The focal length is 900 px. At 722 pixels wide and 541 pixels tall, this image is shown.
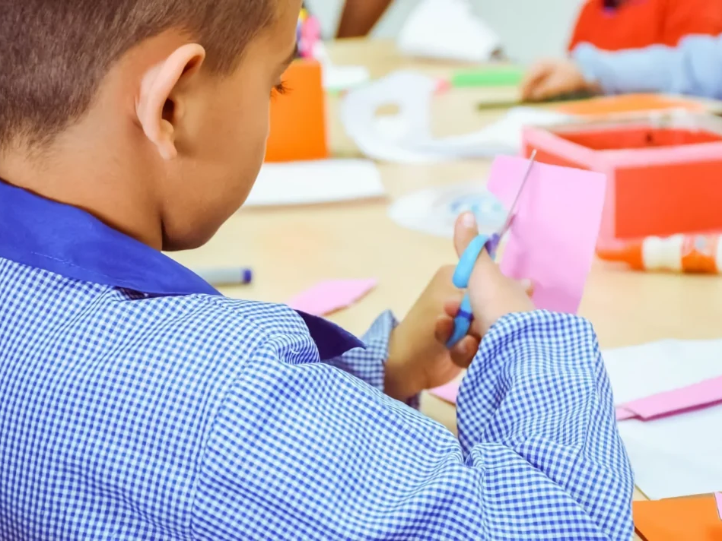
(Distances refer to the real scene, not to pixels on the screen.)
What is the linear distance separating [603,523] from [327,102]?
4.74ft

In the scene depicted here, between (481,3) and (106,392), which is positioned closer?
(106,392)

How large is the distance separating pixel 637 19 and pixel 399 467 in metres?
2.06

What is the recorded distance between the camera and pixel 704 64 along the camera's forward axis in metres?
1.63

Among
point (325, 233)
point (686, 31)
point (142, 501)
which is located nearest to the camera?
point (142, 501)

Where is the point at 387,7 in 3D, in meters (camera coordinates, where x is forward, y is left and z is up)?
(3.40, -0.10, 1.00)

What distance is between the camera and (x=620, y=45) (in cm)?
229

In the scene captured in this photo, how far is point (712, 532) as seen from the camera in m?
0.48

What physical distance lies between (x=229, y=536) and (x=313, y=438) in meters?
0.06

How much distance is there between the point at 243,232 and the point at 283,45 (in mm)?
503

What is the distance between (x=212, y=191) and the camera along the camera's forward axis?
56 centimetres

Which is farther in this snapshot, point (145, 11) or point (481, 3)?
point (481, 3)

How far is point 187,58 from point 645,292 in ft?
1.62

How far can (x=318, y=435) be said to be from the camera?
0.43 meters

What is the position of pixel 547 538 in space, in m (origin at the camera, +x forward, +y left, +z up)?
(0.44, -0.09, -0.13)

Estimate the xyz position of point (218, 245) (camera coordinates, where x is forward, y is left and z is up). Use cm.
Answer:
(99, 16, 3)

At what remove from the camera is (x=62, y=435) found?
44cm

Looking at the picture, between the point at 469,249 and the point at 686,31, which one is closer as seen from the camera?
the point at 469,249

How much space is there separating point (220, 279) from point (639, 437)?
1.41ft

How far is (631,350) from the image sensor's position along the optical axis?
695mm

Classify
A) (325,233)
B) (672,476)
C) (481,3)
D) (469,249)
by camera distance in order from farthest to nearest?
(481,3) > (325,233) > (469,249) > (672,476)

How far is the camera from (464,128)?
150cm

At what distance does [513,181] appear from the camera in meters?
0.68
